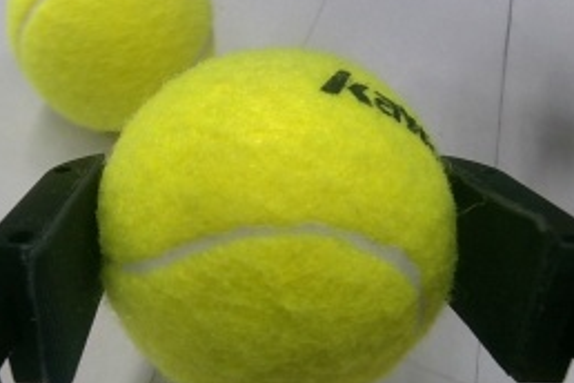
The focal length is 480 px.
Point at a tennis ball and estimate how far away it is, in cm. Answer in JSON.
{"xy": [107, 21], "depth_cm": 13.2}
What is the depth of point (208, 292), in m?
0.063
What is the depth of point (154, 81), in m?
0.144
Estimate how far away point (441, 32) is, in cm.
24.3
